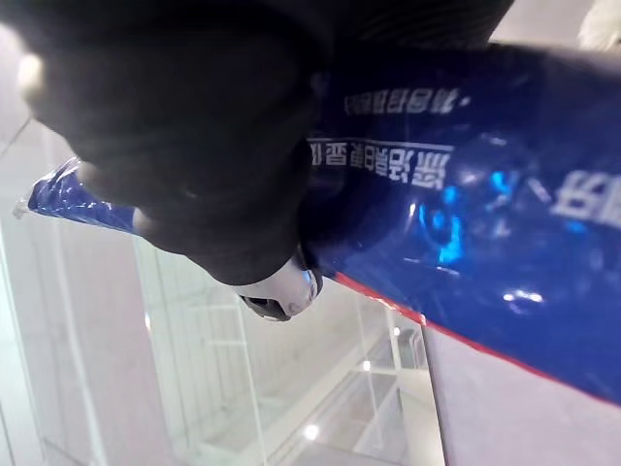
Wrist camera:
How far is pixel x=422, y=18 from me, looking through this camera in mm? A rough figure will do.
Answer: 63 mm
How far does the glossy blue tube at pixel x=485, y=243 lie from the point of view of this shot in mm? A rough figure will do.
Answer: 63 mm
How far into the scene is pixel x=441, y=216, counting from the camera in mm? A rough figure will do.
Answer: 68 mm
